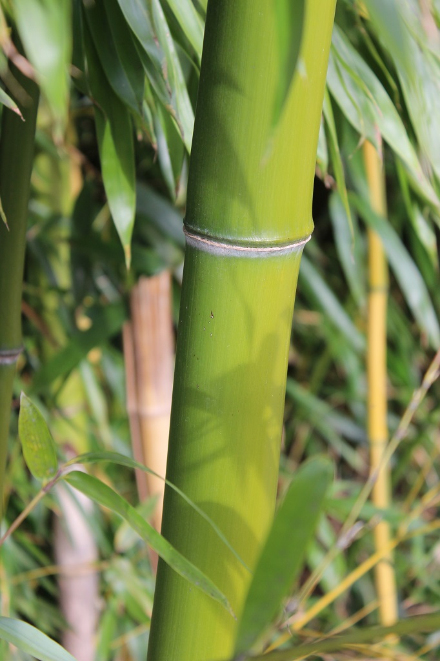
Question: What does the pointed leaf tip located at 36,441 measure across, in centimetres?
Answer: Approximately 1.6cm

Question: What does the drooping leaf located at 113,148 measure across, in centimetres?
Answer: Approximately 2.0cm

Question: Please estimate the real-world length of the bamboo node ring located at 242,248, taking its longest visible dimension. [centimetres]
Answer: Approximately 5.9cm

